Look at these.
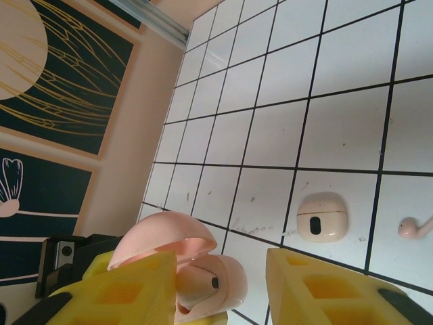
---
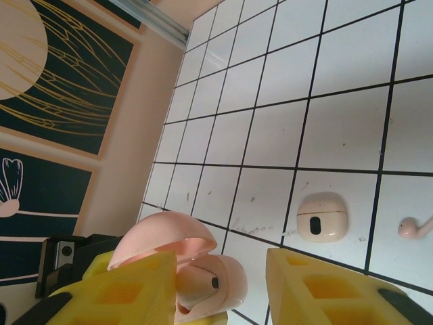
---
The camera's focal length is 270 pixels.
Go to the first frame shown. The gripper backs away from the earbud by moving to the left.
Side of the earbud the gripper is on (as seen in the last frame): left
